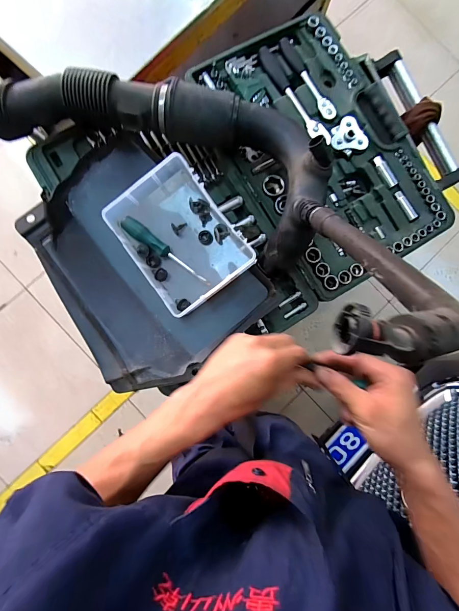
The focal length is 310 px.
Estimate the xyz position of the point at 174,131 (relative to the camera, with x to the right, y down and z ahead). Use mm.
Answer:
(-92, -294, 518)

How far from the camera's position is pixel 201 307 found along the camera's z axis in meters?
0.547

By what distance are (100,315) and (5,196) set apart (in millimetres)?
1168

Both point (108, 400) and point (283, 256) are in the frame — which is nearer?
point (283, 256)

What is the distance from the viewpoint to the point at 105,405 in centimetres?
133.2

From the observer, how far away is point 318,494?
26.9 cm

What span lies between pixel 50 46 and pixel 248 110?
0.396 m

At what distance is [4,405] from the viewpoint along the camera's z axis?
127.0cm

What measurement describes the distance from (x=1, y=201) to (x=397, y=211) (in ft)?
4.865

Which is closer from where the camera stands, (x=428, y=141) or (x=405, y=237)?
(x=405, y=237)

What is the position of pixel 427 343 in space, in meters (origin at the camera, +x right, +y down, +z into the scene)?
(0.098, 0.019, 0.152)

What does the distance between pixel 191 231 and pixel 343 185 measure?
0.338 meters

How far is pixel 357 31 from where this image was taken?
159.7cm

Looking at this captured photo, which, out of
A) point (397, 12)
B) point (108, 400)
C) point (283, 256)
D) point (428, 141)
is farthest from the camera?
point (397, 12)

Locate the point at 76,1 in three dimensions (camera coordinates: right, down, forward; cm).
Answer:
(-28.9, -57.6, 58.3)

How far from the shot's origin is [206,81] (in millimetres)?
605

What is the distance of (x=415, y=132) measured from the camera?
685 mm

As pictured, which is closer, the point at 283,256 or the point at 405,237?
the point at 283,256

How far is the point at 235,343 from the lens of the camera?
31.7 cm

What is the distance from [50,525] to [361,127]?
0.753 metres

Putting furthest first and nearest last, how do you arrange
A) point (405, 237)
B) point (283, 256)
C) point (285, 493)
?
point (405, 237), point (283, 256), point (285, 493)

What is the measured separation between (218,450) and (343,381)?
20.1 cm

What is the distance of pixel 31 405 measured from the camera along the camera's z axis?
1291 millimetres
